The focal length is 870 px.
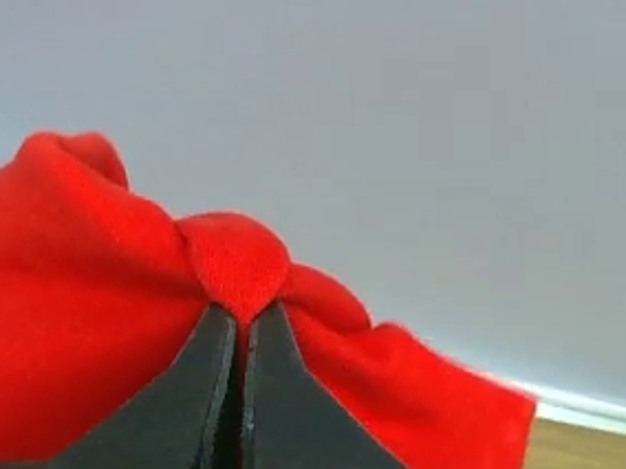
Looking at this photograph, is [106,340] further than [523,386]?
No

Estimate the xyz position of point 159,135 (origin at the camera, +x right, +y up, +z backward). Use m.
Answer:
(-0.095, 0.062, -0.532)

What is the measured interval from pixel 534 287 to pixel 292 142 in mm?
224

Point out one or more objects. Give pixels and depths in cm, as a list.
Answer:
- bright red t-shirt [47,326]: 14.6 cm

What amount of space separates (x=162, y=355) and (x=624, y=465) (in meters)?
0.668

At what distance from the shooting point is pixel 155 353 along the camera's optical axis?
143 millimetres

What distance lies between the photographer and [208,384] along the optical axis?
102 millimetres

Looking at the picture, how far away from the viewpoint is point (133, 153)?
548 millimetres

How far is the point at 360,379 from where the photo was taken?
15.0cm

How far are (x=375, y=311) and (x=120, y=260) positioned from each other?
533 mm

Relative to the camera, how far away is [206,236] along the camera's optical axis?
0.502 feet

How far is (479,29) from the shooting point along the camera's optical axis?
1.478 ft

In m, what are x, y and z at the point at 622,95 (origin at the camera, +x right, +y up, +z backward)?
(0.172, 0.077, -0.481)

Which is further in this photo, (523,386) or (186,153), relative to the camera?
(523,386)

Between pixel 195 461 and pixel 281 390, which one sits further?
pixel 281 390

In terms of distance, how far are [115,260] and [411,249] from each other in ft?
1.540

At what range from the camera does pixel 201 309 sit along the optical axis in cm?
14.5

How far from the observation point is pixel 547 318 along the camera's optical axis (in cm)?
66.4
